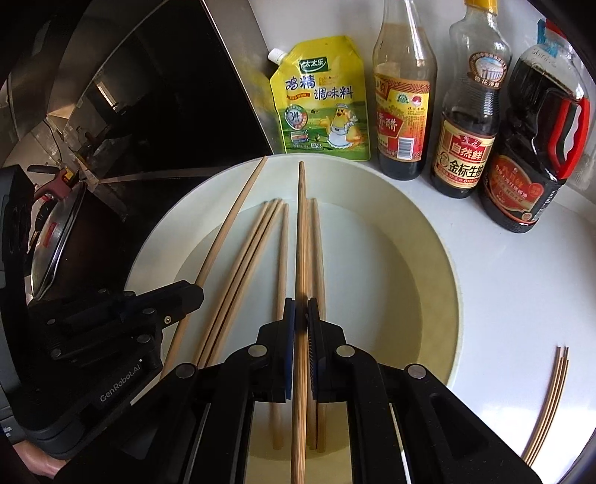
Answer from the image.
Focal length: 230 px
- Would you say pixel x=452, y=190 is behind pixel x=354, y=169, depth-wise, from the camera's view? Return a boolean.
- true
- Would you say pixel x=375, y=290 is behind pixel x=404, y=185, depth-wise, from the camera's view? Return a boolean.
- false
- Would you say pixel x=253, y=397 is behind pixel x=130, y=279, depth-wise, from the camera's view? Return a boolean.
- false
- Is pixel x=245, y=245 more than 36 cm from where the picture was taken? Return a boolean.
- false
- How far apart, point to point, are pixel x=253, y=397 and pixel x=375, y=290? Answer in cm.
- 14.5 cm
